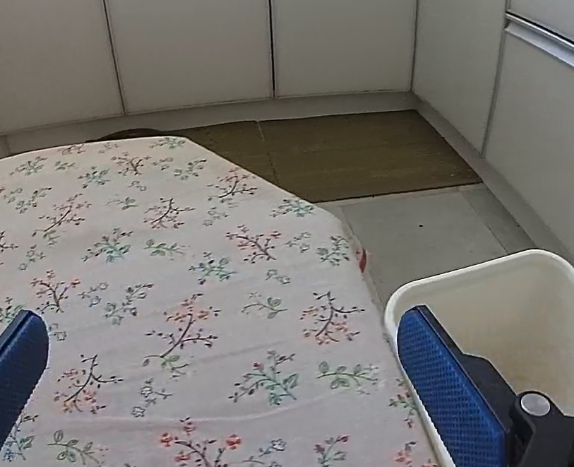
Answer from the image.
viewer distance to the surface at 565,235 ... 647 mm.
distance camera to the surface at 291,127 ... 1162 mm.
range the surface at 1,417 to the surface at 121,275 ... 329 mm.
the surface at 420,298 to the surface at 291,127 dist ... 865 mm.
